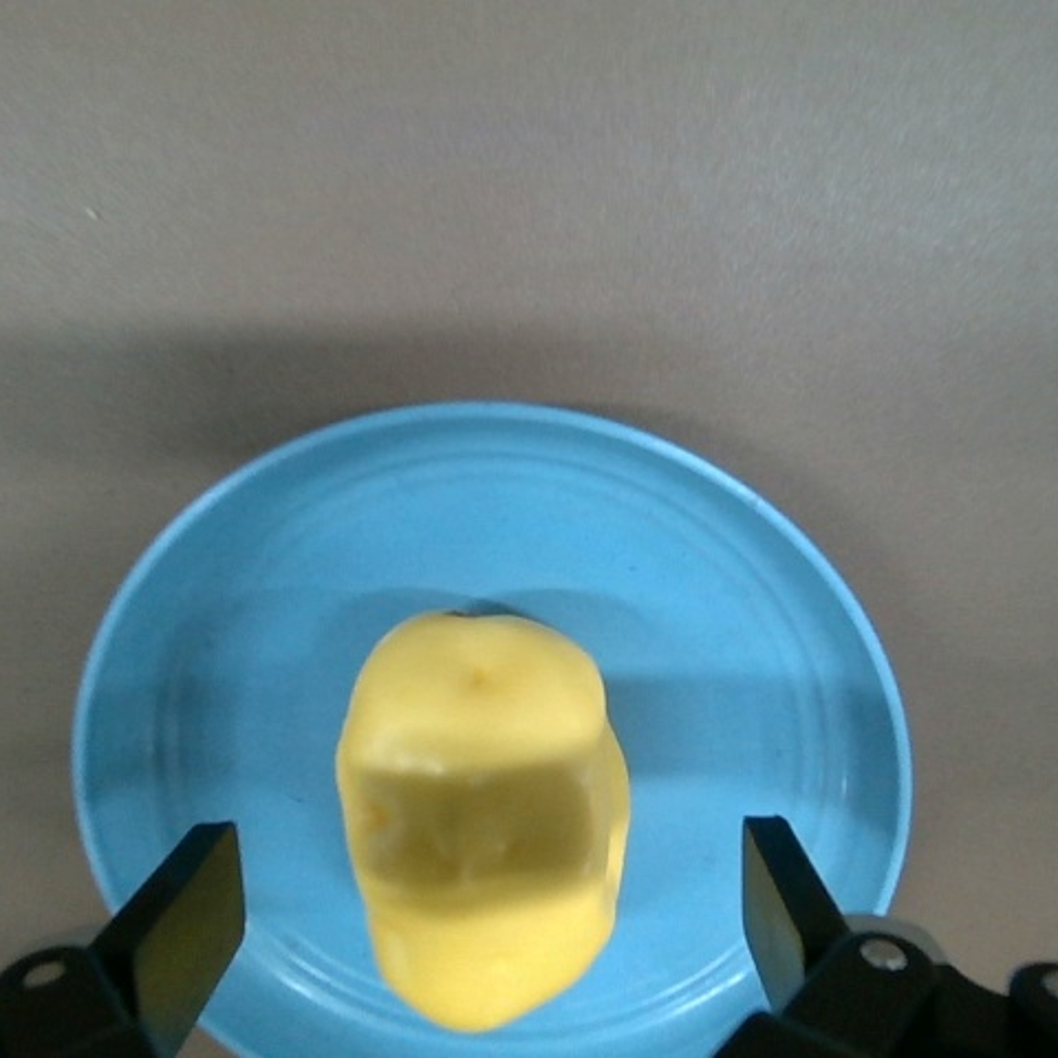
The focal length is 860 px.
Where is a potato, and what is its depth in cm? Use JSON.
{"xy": [483, 814], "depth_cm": 17.9}
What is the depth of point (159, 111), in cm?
19.5
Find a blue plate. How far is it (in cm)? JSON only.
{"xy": [719, 598], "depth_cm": 21.0}
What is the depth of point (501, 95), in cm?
19.1
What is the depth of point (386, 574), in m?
0.214
